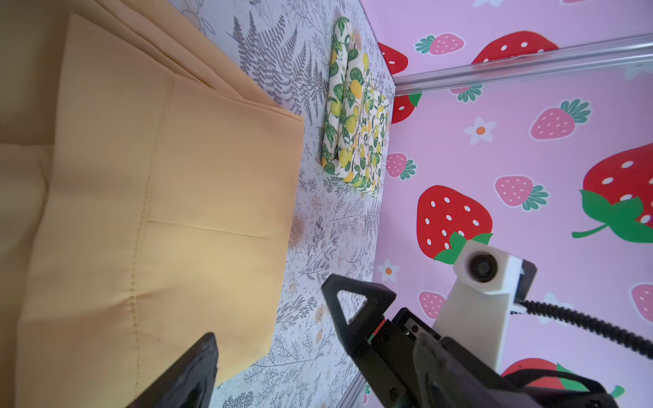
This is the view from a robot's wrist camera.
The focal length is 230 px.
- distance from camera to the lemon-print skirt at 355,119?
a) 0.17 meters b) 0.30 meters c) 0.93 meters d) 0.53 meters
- b
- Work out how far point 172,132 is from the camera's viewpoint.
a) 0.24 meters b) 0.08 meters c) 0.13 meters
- c
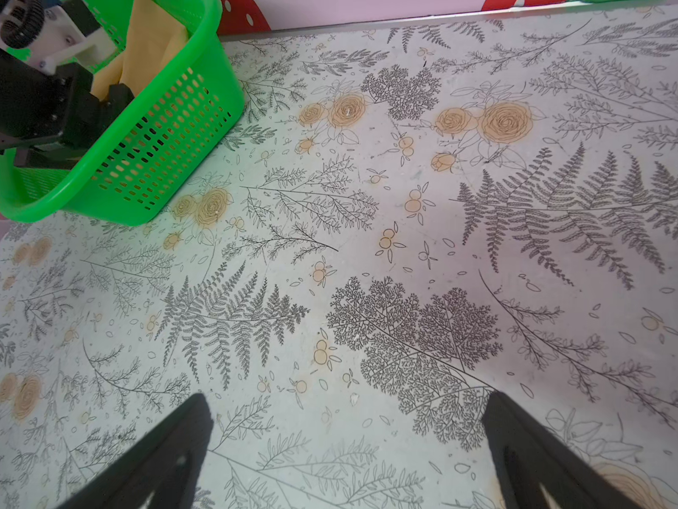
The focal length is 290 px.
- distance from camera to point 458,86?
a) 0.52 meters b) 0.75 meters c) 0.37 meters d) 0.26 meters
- d
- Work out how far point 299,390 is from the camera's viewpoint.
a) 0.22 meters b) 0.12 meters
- a
